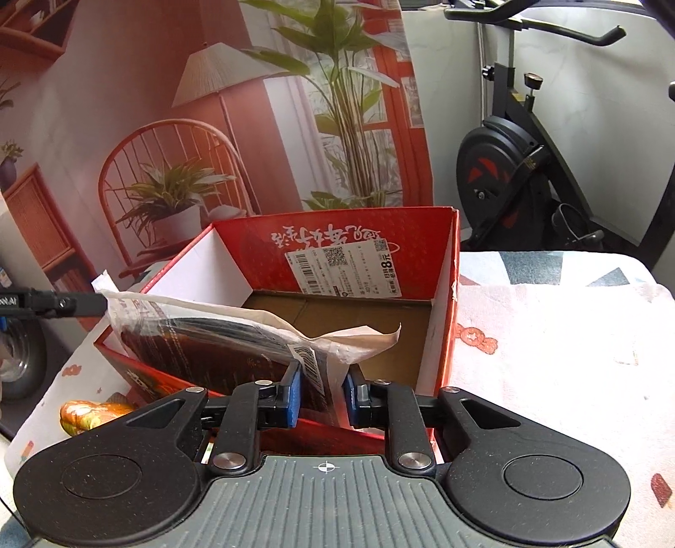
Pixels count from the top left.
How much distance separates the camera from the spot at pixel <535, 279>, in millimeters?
about 356 mm
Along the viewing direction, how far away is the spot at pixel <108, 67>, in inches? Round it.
about 19 in
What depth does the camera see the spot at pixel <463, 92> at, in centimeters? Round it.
about 98 cm
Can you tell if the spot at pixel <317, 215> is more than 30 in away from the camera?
no
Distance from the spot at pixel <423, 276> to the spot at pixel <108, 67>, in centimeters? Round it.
about 87 cm
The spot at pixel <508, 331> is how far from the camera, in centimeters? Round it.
about 31 cm
